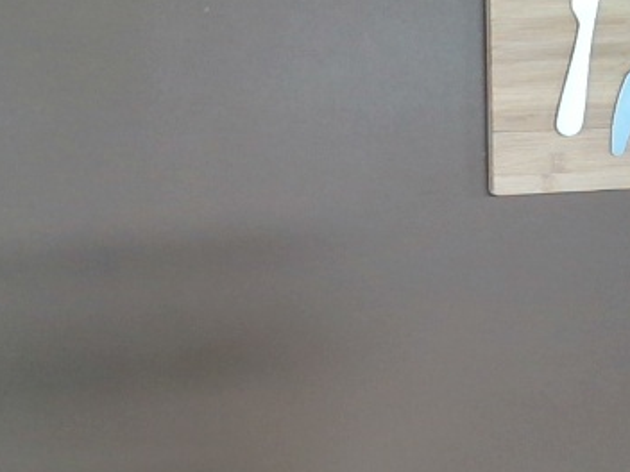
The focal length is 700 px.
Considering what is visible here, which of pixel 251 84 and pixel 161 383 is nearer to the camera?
pixel 251 84

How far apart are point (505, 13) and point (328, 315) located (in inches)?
11.93

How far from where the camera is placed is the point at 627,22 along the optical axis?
23.10 inches

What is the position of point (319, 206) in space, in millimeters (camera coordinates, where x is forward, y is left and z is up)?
(620, -4, 26)

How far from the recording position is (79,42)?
59.9cm

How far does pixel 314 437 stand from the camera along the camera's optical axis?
2.139ft

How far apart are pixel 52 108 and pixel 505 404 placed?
1.609ft

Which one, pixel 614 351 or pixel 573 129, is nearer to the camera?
pixel 573 129

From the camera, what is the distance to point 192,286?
630 millimetres

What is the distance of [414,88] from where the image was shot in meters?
0.605

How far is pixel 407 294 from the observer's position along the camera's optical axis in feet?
2.073

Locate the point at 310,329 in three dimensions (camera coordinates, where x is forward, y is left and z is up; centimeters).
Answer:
(63.6, 0.4, -8.7)

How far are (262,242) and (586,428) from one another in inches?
14.16

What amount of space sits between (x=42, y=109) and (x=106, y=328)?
7.85 inches

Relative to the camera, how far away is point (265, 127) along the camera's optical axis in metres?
0.610

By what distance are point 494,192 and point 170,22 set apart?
31.3cm

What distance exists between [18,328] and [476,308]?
42.1 cm

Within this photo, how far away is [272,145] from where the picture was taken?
2.009ft

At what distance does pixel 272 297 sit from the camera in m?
0.632

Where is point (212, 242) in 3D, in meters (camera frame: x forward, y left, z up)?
(0.624, 0.091, -0.006)
